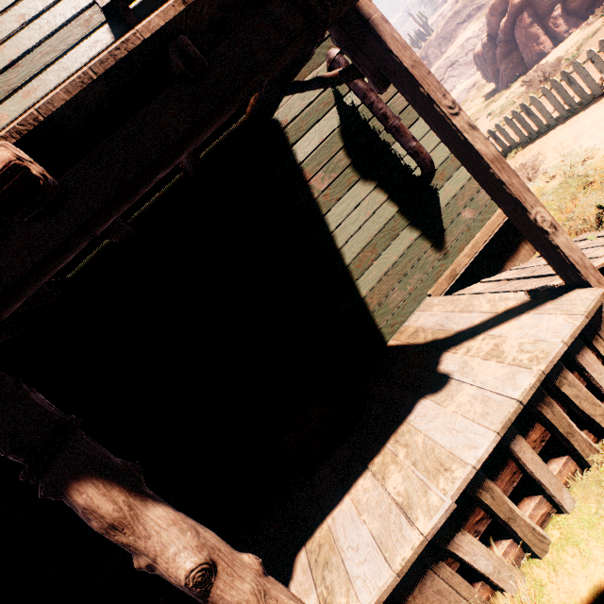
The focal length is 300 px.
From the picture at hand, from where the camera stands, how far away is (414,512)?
1.88m

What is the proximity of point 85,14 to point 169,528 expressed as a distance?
4.90 m

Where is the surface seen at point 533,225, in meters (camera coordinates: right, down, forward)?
(1.63, -0.54, 2.12)

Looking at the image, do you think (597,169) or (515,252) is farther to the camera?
(597,169)

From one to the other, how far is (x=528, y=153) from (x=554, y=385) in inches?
344

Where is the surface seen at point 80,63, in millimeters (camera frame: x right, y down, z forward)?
(-2367, -2549, 3230)

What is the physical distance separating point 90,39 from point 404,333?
4824mm

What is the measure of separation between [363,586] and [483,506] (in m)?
0.90

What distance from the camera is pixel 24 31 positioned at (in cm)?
315

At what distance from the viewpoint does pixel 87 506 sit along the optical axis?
59.6 inches

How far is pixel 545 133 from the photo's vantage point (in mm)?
8195

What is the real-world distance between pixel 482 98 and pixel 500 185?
32060 millimetres

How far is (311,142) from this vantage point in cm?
371

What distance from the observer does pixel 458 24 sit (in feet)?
139

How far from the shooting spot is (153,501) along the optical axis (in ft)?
5.62

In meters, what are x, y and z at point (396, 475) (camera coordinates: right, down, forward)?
(0.69, 1.26, 2.20)

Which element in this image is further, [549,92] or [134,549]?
[549,92]

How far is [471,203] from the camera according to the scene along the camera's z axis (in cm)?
414

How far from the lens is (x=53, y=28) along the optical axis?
3.19 meters

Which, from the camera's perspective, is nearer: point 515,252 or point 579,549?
point 579,549

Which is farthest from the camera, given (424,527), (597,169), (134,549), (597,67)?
(597,67)

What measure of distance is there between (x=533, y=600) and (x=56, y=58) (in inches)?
240

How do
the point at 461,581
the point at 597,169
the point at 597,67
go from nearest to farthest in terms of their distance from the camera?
1. the point at 461,581
2. the point at 597,169
3. the point at 597,67
